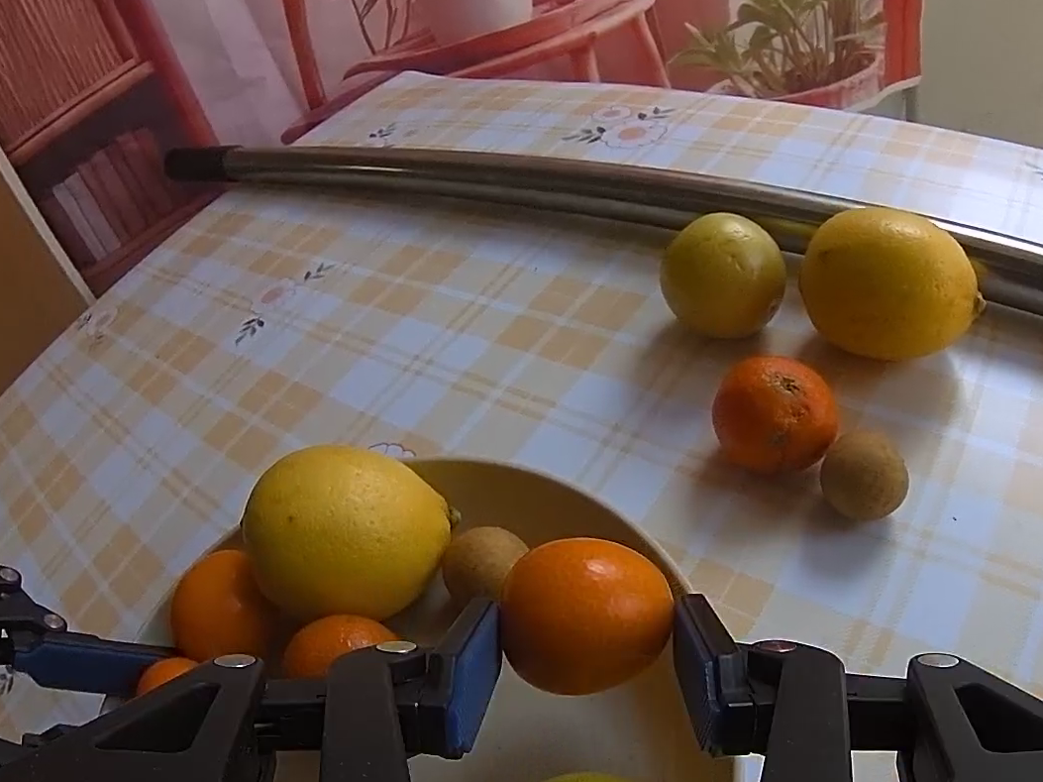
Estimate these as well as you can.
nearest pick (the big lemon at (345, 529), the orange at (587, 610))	the orange
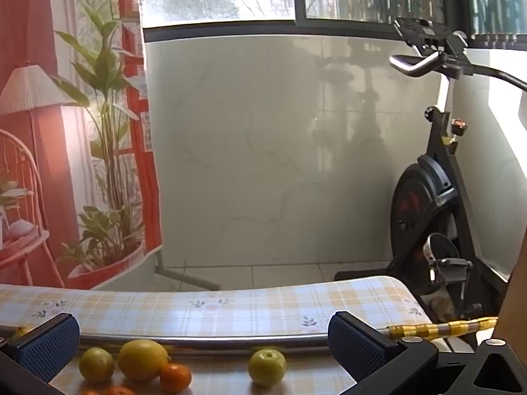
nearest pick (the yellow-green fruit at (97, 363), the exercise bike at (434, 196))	the yellow-green fruit
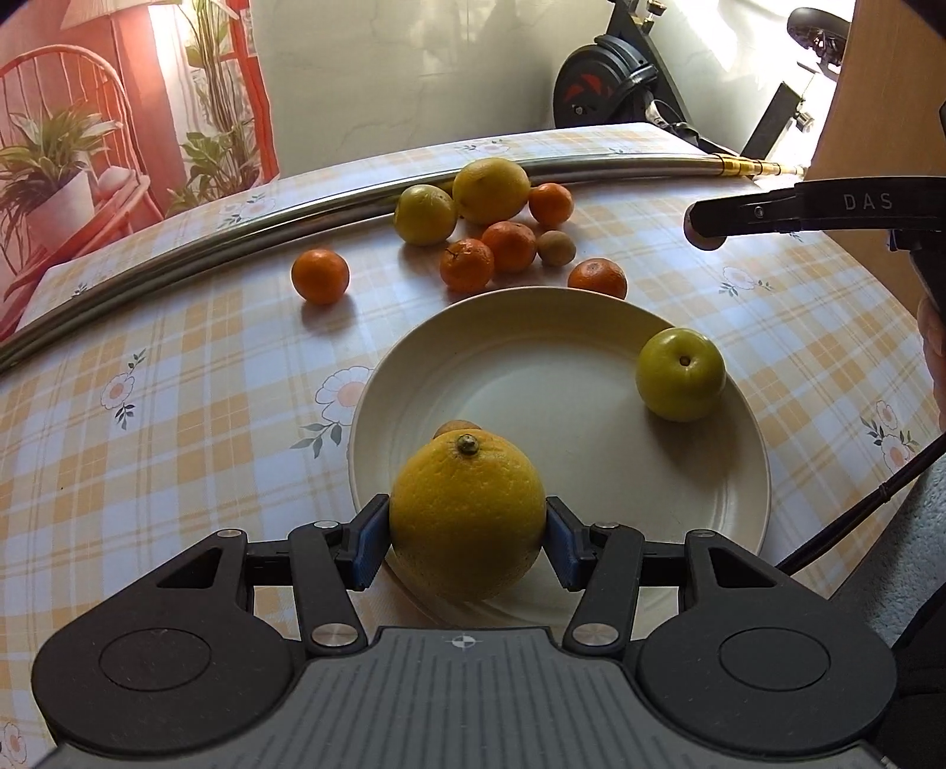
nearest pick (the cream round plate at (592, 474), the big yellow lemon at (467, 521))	the big yellow lemon
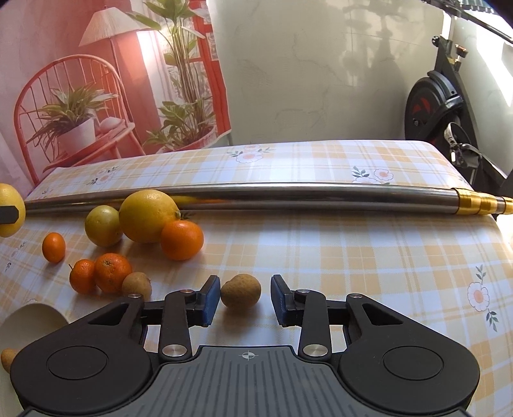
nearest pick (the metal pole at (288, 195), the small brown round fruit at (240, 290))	the small brown round fruit
